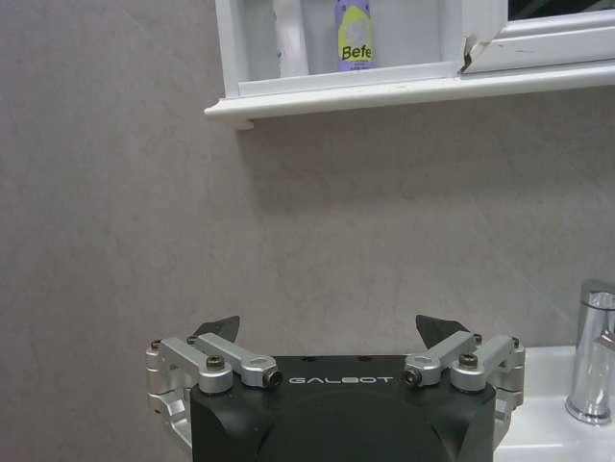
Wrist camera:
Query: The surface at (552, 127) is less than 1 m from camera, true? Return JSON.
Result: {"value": true}
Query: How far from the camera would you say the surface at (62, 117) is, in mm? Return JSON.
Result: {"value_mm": 585}
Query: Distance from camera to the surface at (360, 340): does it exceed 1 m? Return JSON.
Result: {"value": false}
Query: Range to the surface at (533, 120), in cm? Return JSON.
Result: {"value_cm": 52.9}
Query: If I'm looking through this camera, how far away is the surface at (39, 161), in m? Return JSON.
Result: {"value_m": 0.599}
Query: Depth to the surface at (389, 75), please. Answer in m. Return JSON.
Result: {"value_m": 0.438}
